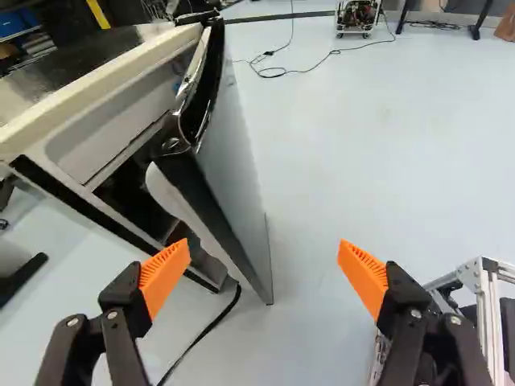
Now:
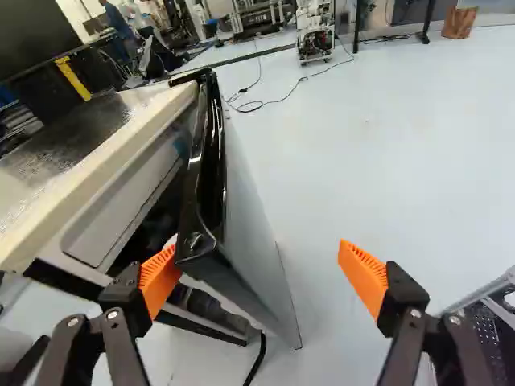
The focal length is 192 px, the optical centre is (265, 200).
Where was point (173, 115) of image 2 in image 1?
[172, 53]
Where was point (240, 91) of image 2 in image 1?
[265, 53]
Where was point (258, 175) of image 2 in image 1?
[264, 145]
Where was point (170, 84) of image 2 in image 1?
[177, 23]
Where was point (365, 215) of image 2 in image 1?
[358, 203]
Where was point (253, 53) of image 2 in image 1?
[288, 13]
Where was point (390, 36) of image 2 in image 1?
[440, 23]
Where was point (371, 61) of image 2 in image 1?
[412, 46]
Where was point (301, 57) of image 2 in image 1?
[339, 27]
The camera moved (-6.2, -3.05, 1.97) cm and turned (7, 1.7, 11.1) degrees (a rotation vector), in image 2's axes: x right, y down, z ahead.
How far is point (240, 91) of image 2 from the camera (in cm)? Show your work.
In image 1: (265, 53)
Lens distortion: small
Corrected for the turn = (265, 53) rotated by (-7, -1.7, -11.1) degrees = (236, 90)
Parallax in x = 236 - 240 = -4 px, too small to triangulate
Estimated depth ≈ 264.6 cm
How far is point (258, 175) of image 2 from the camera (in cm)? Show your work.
In image 1: (264, 145)
Lens distortion: small
Corrected for the turn = (264, 145) rotated by (-7, -1.7, -11.1) degrees = (250, 171)
Parallax in x = 250 - 258 = -8 px, too small to triangulate
Estimated depth ≈ 140.2 cm
